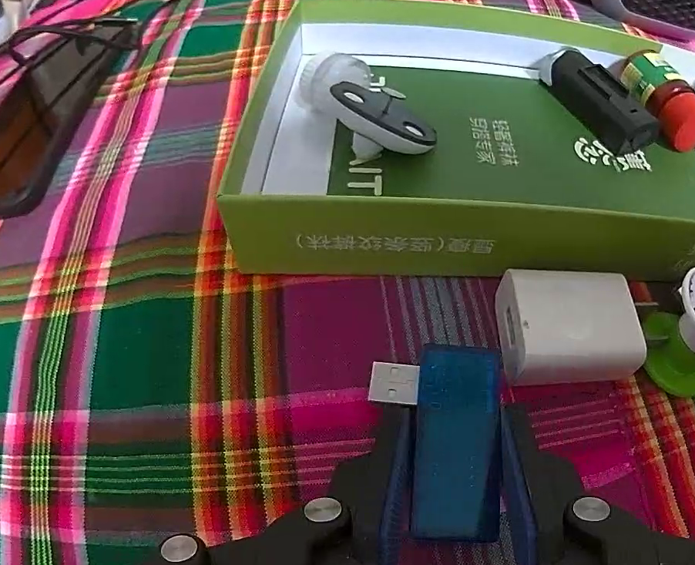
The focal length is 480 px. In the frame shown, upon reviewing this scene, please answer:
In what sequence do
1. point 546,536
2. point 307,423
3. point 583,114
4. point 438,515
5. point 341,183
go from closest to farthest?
point 546,536 → point 438,515 → point 307,423 → point 341,183 → point 583,114

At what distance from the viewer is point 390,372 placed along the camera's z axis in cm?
12.8

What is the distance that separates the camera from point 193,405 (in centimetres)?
13.3

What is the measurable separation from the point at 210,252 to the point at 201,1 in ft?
0.800

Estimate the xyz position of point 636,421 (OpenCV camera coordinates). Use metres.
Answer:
(0.087, 0.043, 0.122)

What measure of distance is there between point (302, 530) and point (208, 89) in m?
0.215

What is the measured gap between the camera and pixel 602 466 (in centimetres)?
11.5

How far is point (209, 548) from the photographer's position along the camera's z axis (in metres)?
0.074

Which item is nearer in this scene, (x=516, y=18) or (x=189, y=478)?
(x=189, y=478)

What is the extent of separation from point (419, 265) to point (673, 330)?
0.090 metres

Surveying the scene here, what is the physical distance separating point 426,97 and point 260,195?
118 millimetres

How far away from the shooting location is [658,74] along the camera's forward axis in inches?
7.32

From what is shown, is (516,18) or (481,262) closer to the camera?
(481,262)

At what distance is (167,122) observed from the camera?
0.686 ft

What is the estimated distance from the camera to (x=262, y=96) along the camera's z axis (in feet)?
0.544

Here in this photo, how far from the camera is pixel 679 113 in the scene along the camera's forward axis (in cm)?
17.7

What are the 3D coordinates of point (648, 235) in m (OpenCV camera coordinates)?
(0.093, -0.016, 0.126)

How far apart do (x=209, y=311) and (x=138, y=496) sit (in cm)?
6.2

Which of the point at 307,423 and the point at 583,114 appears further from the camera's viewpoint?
the point at 583,114

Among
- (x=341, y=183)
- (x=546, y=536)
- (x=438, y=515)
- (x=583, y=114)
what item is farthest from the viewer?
(x=583, y=114)

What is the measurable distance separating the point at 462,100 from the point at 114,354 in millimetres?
182

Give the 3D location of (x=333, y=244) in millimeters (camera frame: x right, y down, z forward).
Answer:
(-4, -11, 141)

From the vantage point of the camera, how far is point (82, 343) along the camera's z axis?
14.5 cm
